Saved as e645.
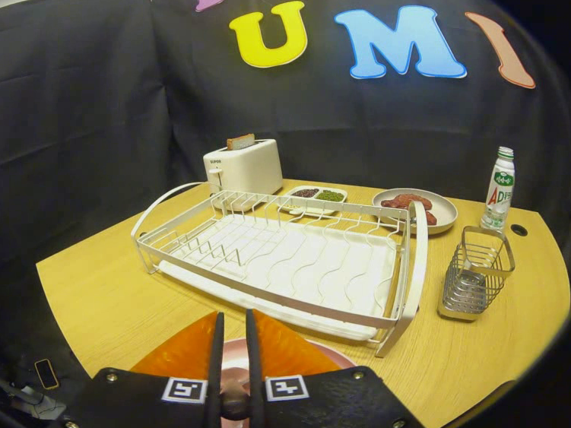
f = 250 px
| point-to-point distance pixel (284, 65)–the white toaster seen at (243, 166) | 18 inches |
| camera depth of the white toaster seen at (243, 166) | 22 inches |
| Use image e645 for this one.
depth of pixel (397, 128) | 24 inches |
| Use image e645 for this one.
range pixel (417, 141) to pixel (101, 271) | 33 inches |
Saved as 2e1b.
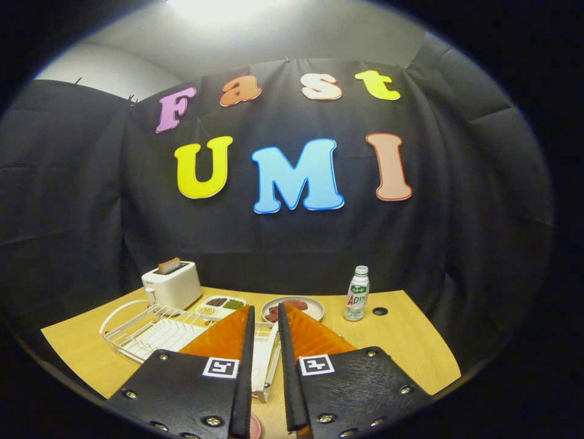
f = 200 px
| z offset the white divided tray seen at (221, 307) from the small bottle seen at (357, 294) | 3 inches |
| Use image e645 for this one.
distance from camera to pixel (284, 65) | 26 inches |
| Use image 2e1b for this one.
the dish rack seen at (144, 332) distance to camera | 14 inches |
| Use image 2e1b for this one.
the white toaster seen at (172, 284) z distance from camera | 20 inches |
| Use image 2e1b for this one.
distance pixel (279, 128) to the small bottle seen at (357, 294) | 29 inches |
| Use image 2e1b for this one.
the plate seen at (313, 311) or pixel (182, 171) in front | the plate seen at (313, 311) |
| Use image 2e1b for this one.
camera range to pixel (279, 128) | 29 inches |
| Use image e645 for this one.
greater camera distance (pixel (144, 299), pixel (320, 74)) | pixel (320, 74) |
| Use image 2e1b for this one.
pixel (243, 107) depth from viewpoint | 30 inches |
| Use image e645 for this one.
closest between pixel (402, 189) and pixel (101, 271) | pixel (101, 271) |
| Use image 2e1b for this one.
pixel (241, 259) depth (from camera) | 30 inches |
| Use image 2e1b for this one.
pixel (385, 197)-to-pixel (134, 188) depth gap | 5 inches |
